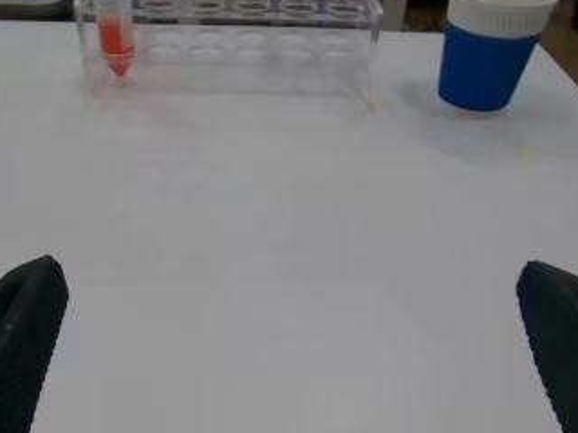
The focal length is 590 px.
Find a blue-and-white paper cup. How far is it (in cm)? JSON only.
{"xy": [499, 9], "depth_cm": 41.4}
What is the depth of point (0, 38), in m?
0.588
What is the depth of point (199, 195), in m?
0.396
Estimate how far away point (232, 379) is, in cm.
28.5
